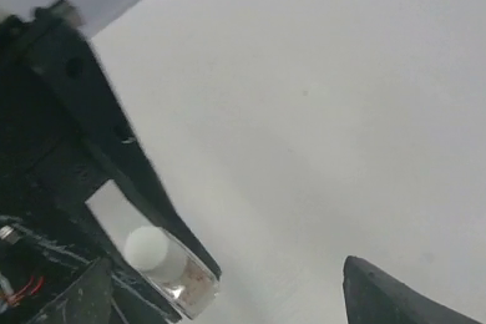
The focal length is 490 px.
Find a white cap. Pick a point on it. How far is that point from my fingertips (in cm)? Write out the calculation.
Where the fingertips would meet: at (227, 269), depth ~ 14.9 cm
White cap: at (151, 252), depth ~ 18.1 cm
Ahead = object depth - fingertip depth = 18.1 - 14.9 = 3.2 cm
Right of the fingertips ~ -2.9 cm
Down from the fingertips ~ -0.3 cm
Distance = sqrt(ahead**2 + right**2 + down**2) = sqrt(3.2**2 + (-2.9)**2 + (-0.3)**2) = 4.3 cm
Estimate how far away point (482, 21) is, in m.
0.521
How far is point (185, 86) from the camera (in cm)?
59.2
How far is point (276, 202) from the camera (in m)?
0.500
